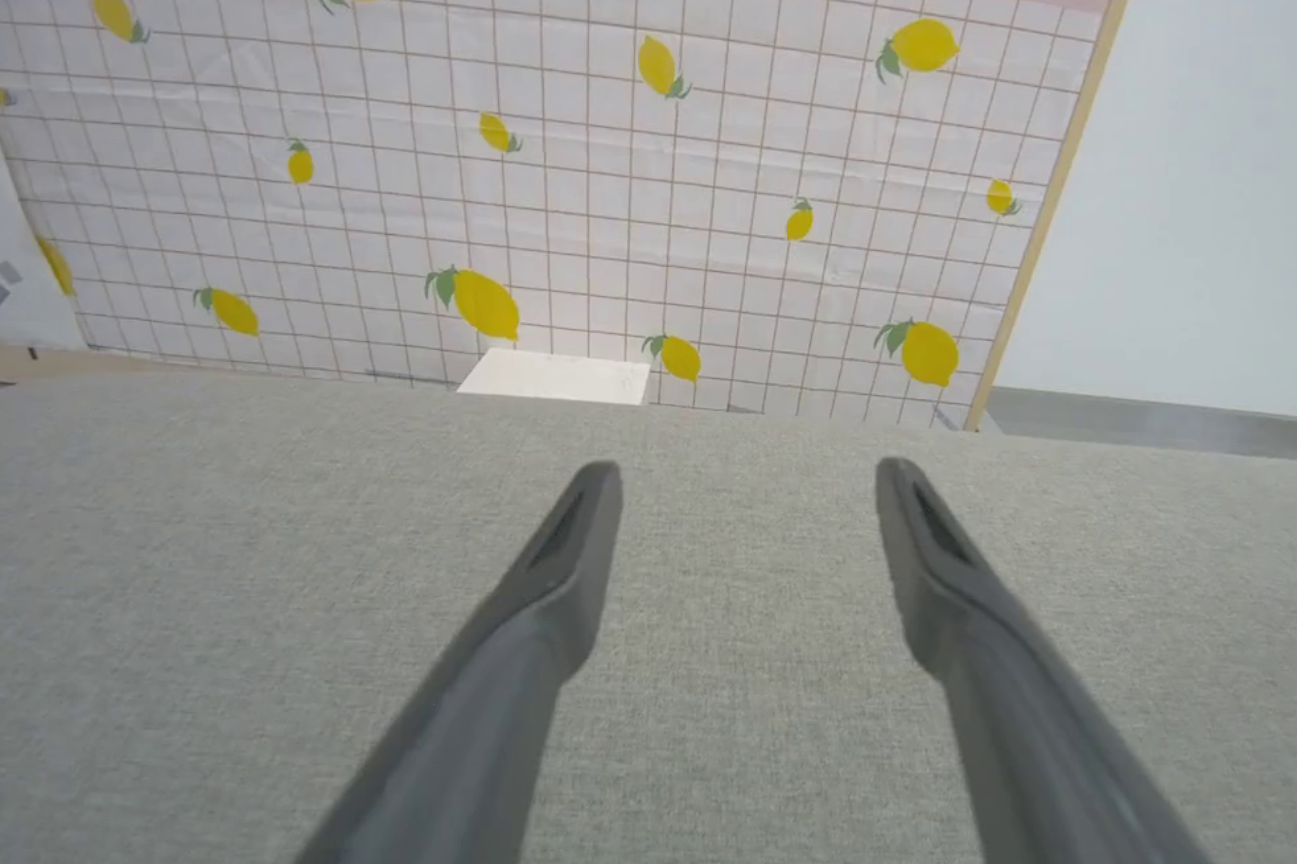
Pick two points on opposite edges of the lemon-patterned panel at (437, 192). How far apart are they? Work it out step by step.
True size ≈ 114.0 cm
Edge pixels: (14, 181), (1039, 208)
Size in the image = sqrt((1039 - 14)^2 + (208 - 181)^2) = 1025 px
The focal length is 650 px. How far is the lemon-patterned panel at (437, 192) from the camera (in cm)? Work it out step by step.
Depth = focal length * true size / size in the image = 650 * 114.0 / 1025 = 72.3 cm
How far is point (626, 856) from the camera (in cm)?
15.8
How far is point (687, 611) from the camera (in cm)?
22.6
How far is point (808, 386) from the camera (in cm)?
82.1
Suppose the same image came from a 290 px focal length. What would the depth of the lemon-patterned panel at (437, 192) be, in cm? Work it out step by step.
Depth = focal length * true size / size in the image = 290 * 114.0 / 1025 = 32.3 cm
